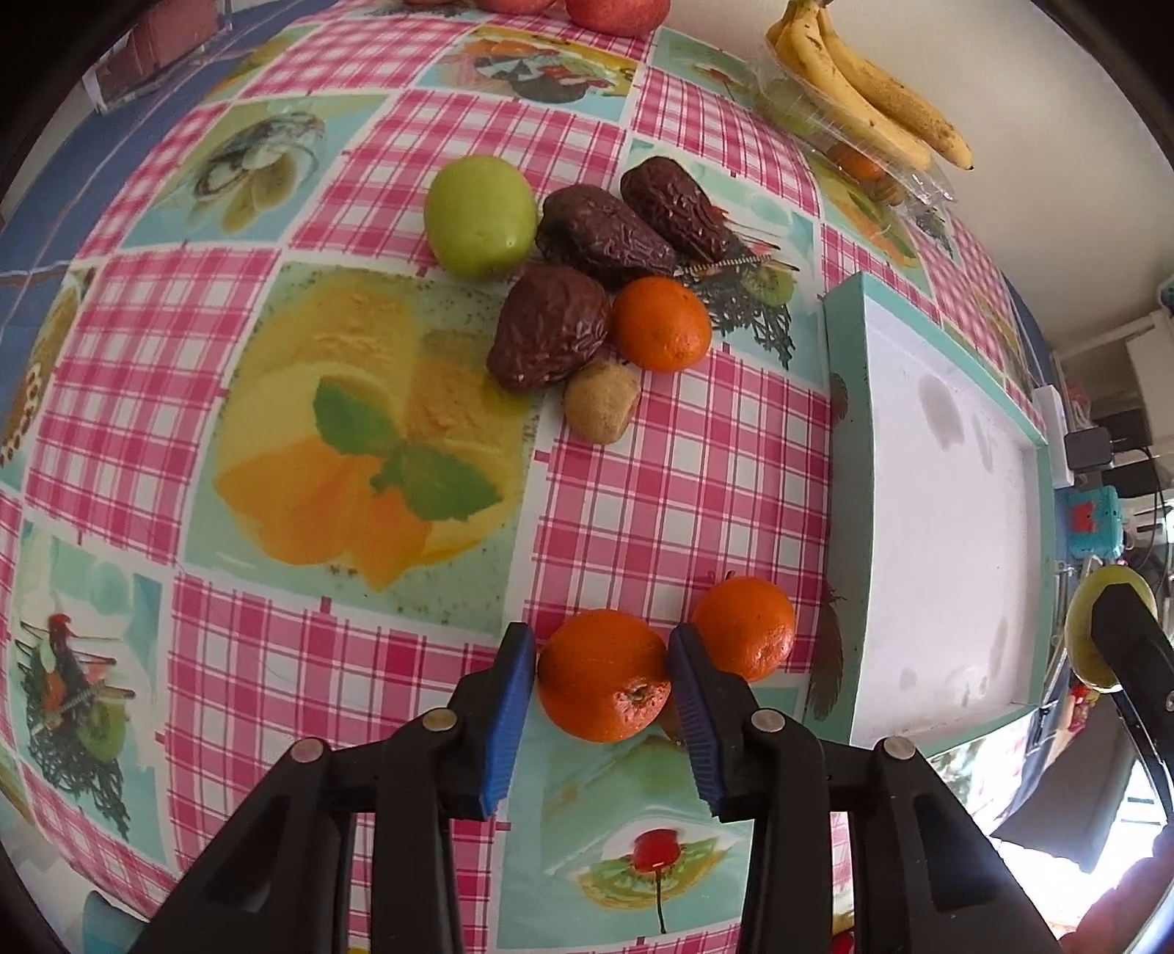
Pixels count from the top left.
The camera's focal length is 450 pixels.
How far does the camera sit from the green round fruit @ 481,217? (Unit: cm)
11.2 centimeters.
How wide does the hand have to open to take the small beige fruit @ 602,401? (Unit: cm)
2.3 centimeters.
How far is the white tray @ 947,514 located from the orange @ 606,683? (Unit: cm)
23.0 centimeters.
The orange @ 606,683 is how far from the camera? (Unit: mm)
105 millimeters.
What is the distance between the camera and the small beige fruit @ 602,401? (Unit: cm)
12.8 centimeters.
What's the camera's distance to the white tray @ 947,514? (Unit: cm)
20.4 centimeters.
